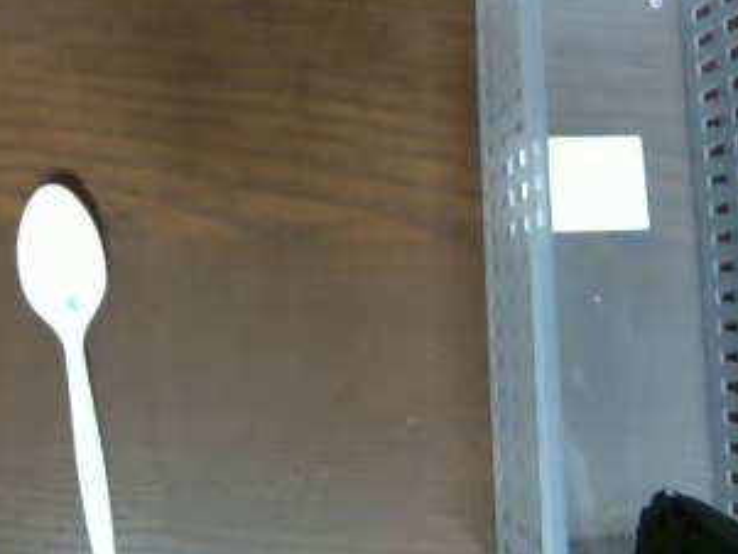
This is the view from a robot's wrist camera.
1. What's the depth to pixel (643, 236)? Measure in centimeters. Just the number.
39.6
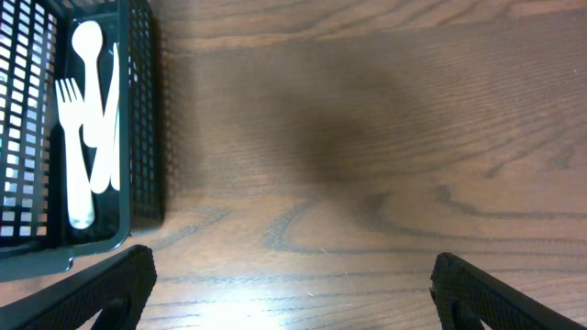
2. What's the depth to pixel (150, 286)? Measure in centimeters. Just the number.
9.6
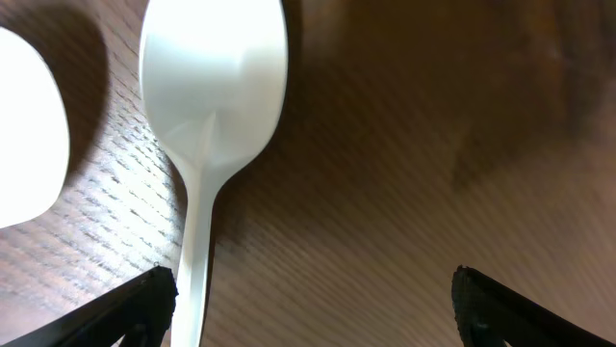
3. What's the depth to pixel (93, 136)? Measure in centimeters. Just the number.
9.4
